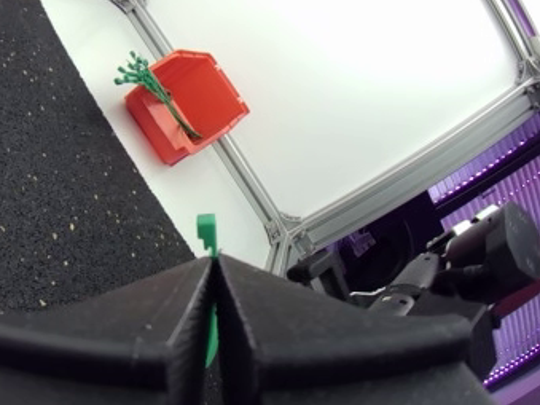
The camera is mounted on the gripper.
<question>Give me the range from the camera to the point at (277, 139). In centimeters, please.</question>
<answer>81.7 cm</answer>
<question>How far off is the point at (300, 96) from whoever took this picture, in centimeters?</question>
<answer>78.1 cm</answer>
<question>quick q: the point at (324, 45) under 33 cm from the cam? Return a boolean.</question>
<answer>false</answer>
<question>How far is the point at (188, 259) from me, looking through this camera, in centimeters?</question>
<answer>46.5 cm</answer>
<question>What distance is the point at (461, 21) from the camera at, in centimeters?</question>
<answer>67.8 cm</answer>
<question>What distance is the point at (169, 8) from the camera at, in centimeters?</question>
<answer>74.3 cm</answer>
